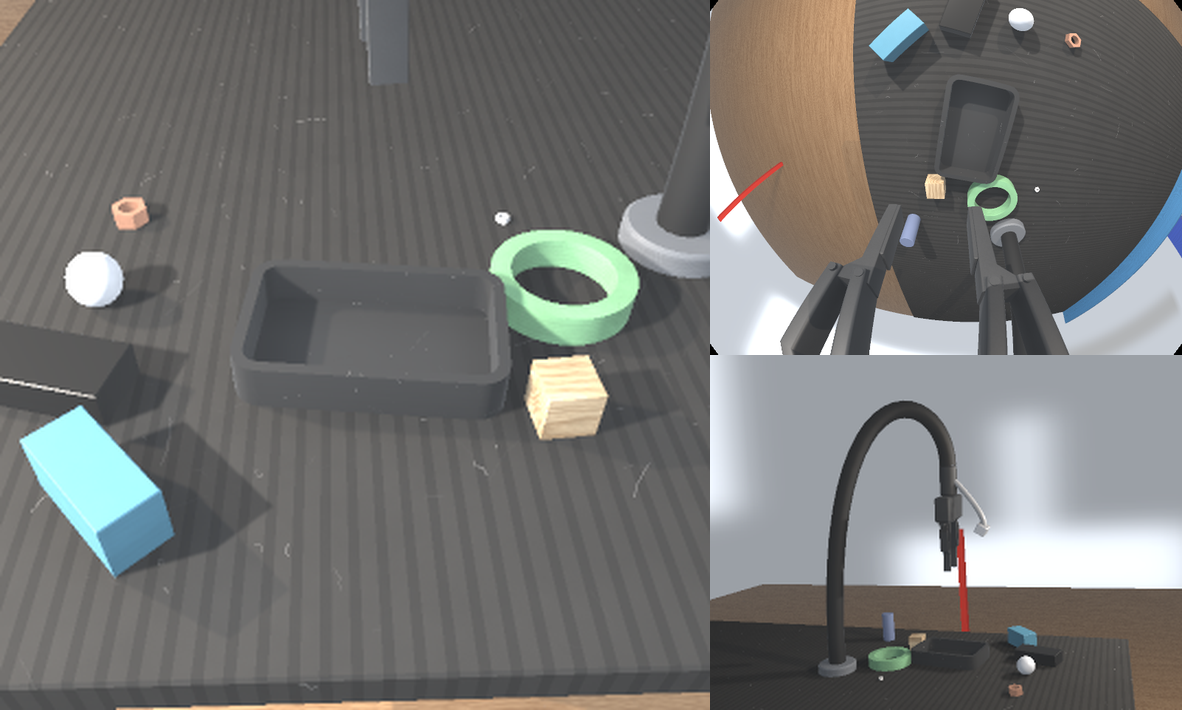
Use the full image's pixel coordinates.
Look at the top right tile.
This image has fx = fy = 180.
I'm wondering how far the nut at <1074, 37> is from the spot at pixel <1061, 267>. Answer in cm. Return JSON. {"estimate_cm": 70.9}
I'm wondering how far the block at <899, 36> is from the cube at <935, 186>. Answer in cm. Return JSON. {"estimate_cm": 26.2}
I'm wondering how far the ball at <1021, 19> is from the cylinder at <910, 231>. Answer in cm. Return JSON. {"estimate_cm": 43.9}
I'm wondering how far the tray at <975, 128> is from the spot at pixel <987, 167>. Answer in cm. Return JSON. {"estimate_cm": 8.1}
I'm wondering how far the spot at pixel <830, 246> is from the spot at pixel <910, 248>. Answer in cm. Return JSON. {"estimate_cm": 224.3}
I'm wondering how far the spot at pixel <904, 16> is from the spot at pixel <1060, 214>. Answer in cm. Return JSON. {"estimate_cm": 52.6}
